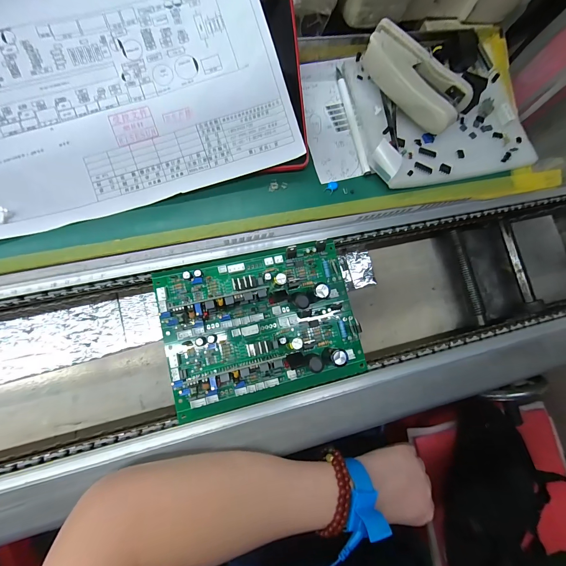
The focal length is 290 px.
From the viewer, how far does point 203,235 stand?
267 millimetres

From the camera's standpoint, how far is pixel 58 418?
0.334m

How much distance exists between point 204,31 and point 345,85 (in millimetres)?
151

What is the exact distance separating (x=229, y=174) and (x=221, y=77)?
3.48 inches

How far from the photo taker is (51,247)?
9.86 inches

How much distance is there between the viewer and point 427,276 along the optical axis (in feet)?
1.405

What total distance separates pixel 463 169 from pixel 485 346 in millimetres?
186

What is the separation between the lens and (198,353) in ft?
0.874

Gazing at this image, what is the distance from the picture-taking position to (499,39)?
0.340m

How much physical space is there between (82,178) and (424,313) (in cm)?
43.5

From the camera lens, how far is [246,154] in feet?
0.915

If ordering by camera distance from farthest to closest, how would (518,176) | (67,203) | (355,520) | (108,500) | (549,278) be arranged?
1. (549,278)
2. (518,176)
3. (67,203)
4. (355,520)
5. (108,500)

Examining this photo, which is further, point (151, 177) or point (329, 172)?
point (329, 172)

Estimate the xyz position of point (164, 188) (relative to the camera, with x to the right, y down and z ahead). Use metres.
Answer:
(-0.109, -0.087, 0.273)

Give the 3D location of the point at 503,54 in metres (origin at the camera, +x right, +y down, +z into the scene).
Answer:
(0.253, -0.262, 0.338)

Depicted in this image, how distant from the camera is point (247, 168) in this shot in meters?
0.281

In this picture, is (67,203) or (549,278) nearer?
(67,203)

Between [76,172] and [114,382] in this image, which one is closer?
[76,172]

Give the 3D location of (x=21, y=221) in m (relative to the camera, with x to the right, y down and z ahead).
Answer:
(-0.226, -0.053, 0.255)

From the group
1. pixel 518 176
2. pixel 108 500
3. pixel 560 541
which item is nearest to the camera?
pixel 108 500

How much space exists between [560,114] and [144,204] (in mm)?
698

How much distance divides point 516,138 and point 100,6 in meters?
0.432

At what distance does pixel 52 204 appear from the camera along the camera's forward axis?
26.0 cm
